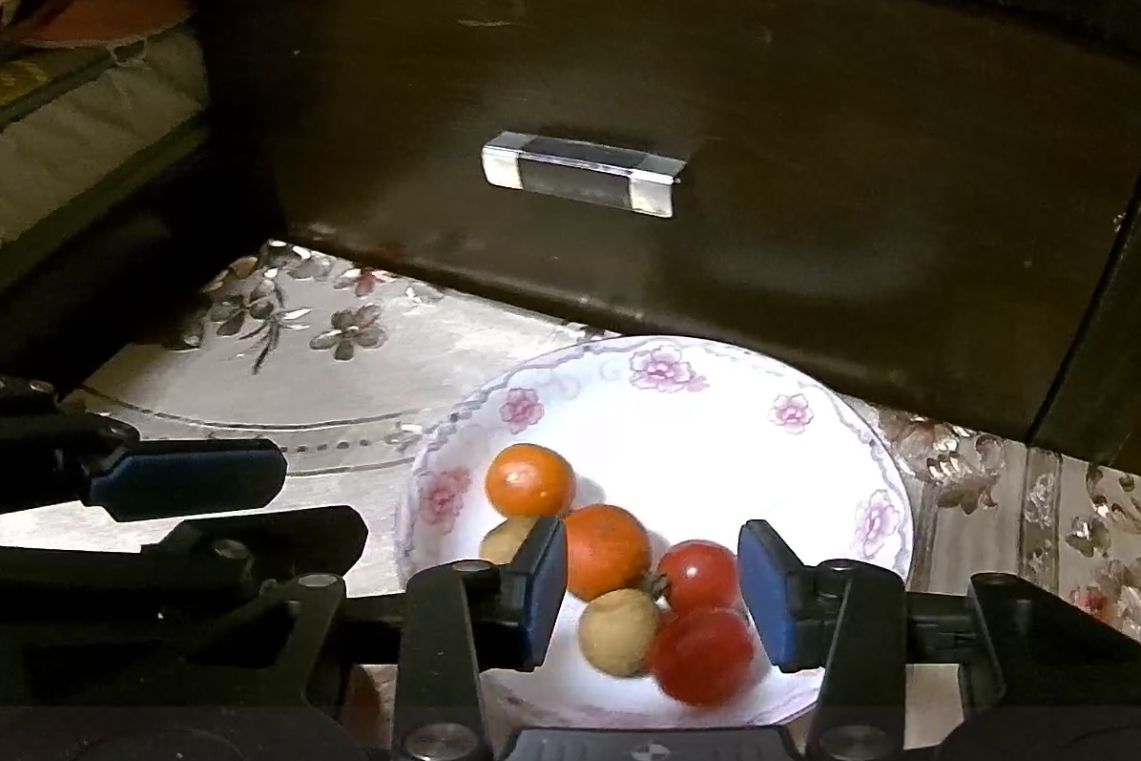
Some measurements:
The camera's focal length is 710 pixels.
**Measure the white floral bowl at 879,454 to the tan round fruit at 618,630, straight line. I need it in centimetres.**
I'd say 11.9 centimetres.

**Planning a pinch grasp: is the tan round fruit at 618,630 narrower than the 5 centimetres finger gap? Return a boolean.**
True

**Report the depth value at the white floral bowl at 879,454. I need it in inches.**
That's 10.2 inches.

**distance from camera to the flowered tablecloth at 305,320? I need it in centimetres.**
36.4 centimetres from the camera.

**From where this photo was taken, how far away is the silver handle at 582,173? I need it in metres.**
About 0.288 metres.

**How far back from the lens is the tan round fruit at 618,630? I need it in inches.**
About 8.2 inches from the camera.

